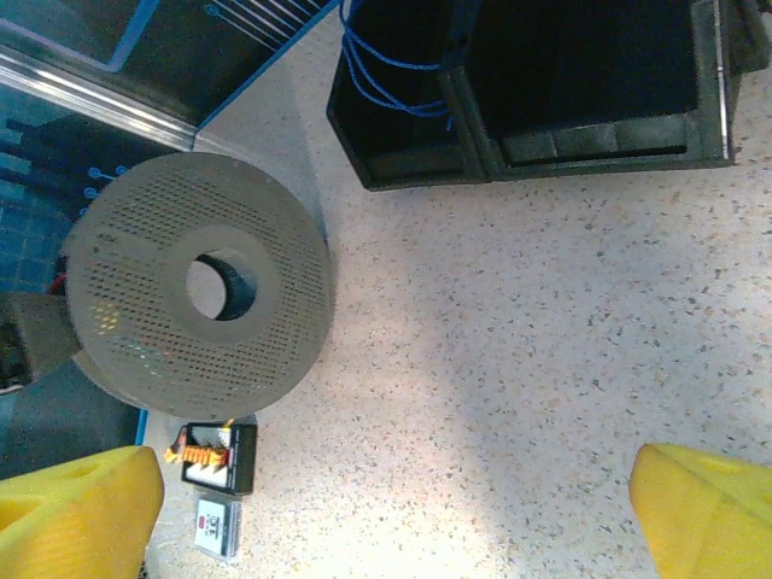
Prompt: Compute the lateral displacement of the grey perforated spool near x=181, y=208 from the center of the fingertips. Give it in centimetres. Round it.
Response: left 15

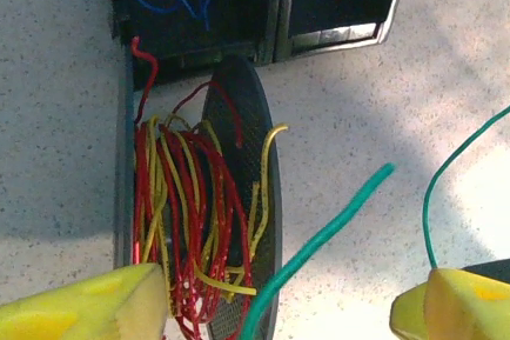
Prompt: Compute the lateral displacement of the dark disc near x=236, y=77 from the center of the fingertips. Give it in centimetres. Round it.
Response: left 3

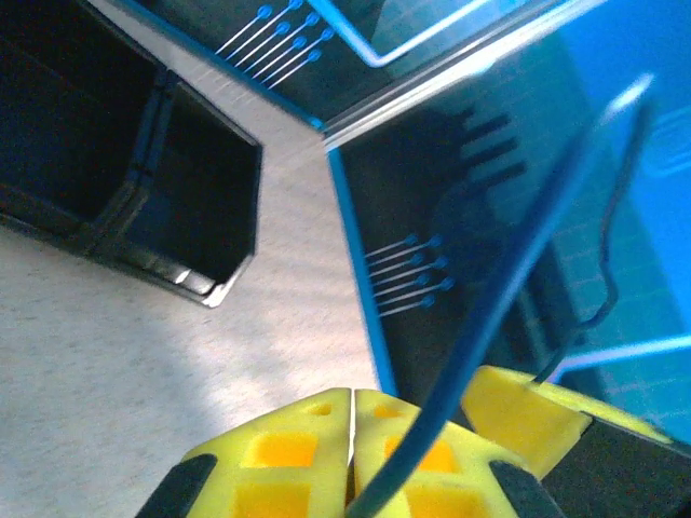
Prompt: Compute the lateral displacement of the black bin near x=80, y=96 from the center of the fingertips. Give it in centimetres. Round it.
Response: left 25

